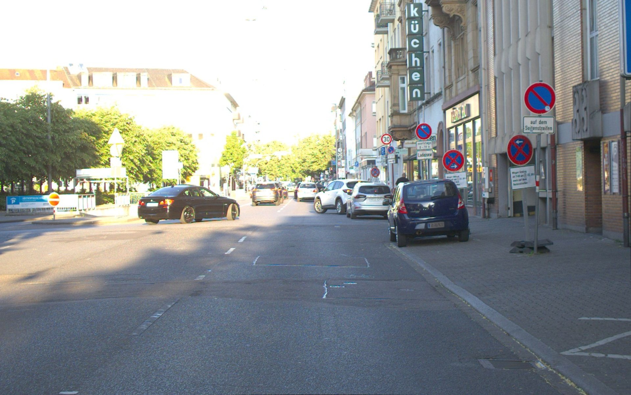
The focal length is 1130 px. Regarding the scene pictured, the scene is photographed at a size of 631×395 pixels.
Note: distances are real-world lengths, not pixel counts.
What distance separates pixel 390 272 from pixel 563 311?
262 inches

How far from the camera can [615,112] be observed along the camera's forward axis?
23308 millimetres

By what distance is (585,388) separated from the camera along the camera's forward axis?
28.3 feet

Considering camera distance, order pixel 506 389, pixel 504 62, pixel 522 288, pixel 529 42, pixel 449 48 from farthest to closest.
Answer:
pixel 449 48, pixel 504 62, pixel 529 42, pixel 522 288, pixel 506 389

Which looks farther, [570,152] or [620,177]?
[570,152]

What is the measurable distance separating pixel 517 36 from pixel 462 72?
1424 centimetres

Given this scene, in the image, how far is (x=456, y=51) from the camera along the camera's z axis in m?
49.2

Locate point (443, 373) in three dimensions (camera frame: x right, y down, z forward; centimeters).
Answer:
(107, 147, 928)

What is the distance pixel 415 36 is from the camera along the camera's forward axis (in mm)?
68027

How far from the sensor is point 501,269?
19.1 meters

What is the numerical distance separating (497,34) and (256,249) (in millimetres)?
16431

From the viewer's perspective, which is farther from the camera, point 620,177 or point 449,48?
point 449,48

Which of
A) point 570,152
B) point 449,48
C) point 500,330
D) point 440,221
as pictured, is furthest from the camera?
point 449,48

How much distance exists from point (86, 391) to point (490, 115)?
107 feet

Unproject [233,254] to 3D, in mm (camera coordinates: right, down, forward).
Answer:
(-1646, 1251, 23178)

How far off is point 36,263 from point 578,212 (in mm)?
12654

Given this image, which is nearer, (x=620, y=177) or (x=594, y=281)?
(x=594, y=281)

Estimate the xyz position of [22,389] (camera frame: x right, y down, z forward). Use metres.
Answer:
(-2.17, 1.45, 8.42)

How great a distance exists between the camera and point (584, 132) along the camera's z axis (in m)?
25.1

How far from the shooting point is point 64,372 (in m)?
9.18

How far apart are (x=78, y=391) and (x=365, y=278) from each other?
10.3m

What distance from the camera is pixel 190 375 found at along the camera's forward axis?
355 inches

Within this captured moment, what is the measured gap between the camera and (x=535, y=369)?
978 centimetres
